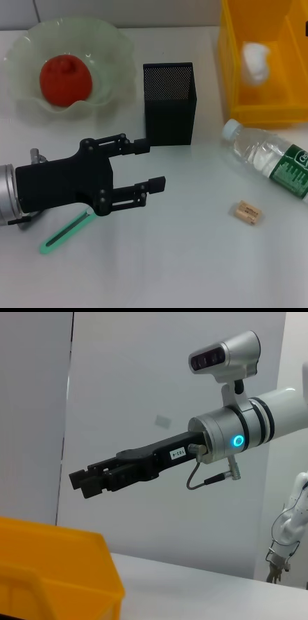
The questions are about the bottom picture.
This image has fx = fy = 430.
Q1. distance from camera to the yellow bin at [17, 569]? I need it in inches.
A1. Somewhere near 13.8 in.

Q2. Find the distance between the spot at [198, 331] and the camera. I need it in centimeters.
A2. I'd say 80.1 cm.

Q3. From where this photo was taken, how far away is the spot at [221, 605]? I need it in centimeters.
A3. It's roughly 62.7 cm from the lens.

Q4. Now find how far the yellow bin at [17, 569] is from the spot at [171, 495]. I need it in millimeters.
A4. It comes to 497 mm.

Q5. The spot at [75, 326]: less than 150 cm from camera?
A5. yes

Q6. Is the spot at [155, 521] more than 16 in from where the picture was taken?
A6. yes

